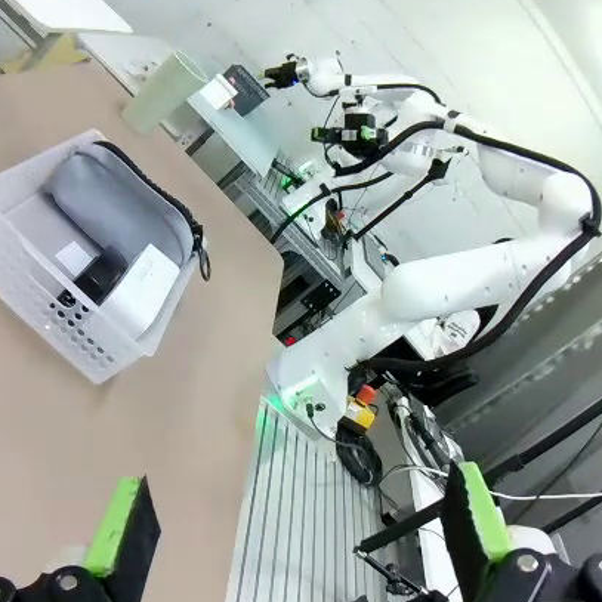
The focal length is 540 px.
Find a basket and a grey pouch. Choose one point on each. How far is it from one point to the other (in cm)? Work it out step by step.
Basket: pixel (14, 232), depth ≈ 41.3 cm
Grey pouch: pixel (99, 188), depth ≈ 60.0 cm
Gap in the image plane ≈ 8.3 cm
Depth gap = 60.0 - 41.3 = 18.7 cm
Total distance = √(gap in the image plane² + depth gap²) = √(8.3² + 18.7²) = 20.5 cm
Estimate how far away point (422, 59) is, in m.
2.86
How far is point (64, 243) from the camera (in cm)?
58.0
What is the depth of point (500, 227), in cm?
334.3
